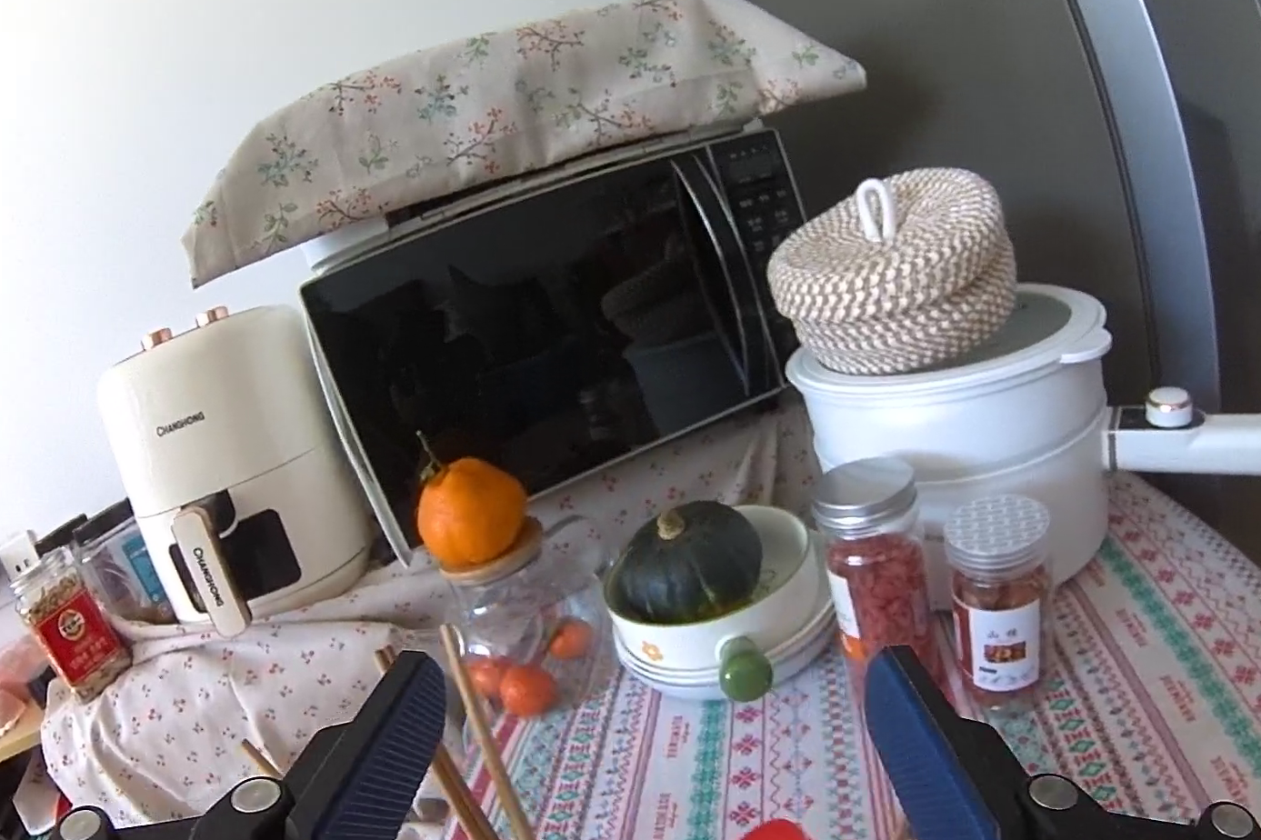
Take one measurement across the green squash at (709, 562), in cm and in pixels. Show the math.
Real size ≈ 9.8 cm
Endpoints: (616, 562), (761, 562)
Apparent size = 761 - 616 = 145 px
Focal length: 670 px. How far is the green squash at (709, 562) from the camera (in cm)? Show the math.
Depth = focal length * real size / apparent size = 670 * 9.8 / 145 = 45.3 cm
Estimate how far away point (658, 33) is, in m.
0.493
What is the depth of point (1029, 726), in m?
0.318
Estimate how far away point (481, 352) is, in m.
0.525
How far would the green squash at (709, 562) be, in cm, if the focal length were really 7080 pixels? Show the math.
Depth = focal length * real size / apparent size = 7080 * 9.8 / 145 = 478.5 cm
